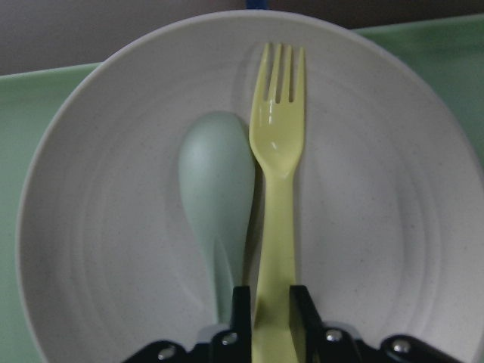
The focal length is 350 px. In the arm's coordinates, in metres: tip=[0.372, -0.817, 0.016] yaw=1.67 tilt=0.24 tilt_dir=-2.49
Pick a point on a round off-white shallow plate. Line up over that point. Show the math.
Round off-white shallow plate: pixel (377, 226)
Spot straight below the gripper: (269, 308)
Offset right in the picture: about 0.050 m
Offset up in the picture: about 0.036 m
Picture right, in the arm's axes = (cos(yaw), sin(yaw)) = (cos(1.67), sin(1.67)) = (-0.099, 0.995)
Picture up, in the arm's axes = (-sin(yaw), cos(yaw)) = (-0.995, -0.099)
Move = offset right * picture right + offset up * picture up = 0.050 * (-0.099, 0.995) + 0.036 * (-0.995, -0.099) = (-0.041, 0.046) m
Goal = tip + move = (0.372, -0.817) + (-0.041, 0.046) = (0.331, -0.771) m
Length of the move = sqrt((-0.041)^2 + 0.046^2) = 0.062 m
Lined up to begin with (within 0.02 m)? 0.062 >= 0.02, so no
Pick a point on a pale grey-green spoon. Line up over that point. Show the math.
Pale grey-green spoon: pixel (215, 190)
Spot straight below the gripper: (269, 308)
Offset right in the picture: about -0.022 m
Offset up in the picture: about 0.053 m
Picture right, in the arm's axes = (cos(yaw), sin(yaw)) = (cos(1.67), sin(1.67)) = (-0.099, 0.995)
Picture up, in the arm's axes = (-sin(yaw), cos(yaw)) = (-0.995, -0.099)
Move = offset right * picture right + offset up * picture up = -0.022 * (-0.099, 0.995) + 0.053 * (-0.995, -0.099) = (-0.051, -0.027) m
Goal = tip + move = (0.372, -0.817) + (-0.051, -0.027) = (0.321, -0.844) m
Length of the move = sqrt((-0.051)^2 + (-0.027)^2) = 0.058 m
Lined up to begin with (within 0.02 m)? 0.058 >= 0.02, so no
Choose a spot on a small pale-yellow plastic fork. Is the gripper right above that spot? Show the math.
Small pale-yellow plastic fork: pixel (277, 151)
Spot straight below the gripper: (269, 308)
Offset right in the picture: about 0.006 m
Offset up in the picture: about 0.071 m
Picture right, in the arm's axes = (cos(yaw), sin(yaw)) = (cos(1.67), sin(1.67)) = (-0.099, 0.995)
Picture up, in the arm's axes = (-sin(yaw), cos(yaw)) = (-0.995, -0.099)
Move = offset right * picture right + offset up * picture up = 0.006 * (-0.099, 0.995) + 0.071 * (-0.995, -0.099) = (-0.071, -0.001) m
Goal = tip + move = (0.372, -0.817) + (-0.071, -0.001) = (0.301, -0.818) m
Length of the move = sqrt((-0.071)^2 + (-0.001)^2) = 0.071 m
Lined up (within 0.02 m)? 0.071 >= 0.02, so no
